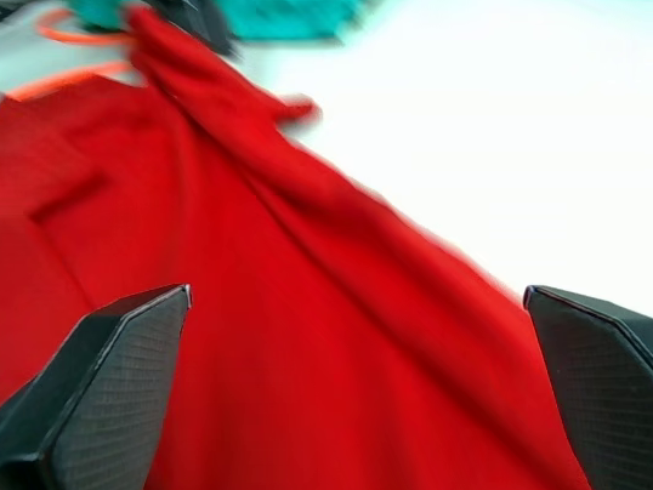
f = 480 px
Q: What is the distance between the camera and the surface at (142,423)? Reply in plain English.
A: From where the picture was taken, the surface at (142,423) is about 7.7 centimeters away.
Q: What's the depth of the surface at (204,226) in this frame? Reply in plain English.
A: Measured from the camera, the surface at (204,226) is 23.2 centimeters away.
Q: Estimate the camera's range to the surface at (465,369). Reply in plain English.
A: In camera coordinates, the surface at (465,369) has a depth of 16.6 centimeters.
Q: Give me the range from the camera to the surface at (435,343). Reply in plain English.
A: The surface at (435,343) appears at a camera distance of 17.5 centimeters.
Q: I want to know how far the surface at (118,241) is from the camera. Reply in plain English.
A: The surface at (118,241) sits 23.1 centimeters from the camera.
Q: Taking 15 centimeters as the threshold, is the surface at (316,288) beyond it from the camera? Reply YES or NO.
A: YES
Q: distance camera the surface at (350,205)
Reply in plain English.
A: Looking through the camera, the surface at (350,205) is about 22.1 centimeters away.
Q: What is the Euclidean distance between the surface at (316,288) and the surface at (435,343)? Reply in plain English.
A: Straight-line distance, the surface at (316,288) to the surface at (435,343): 5.6 centimeters.
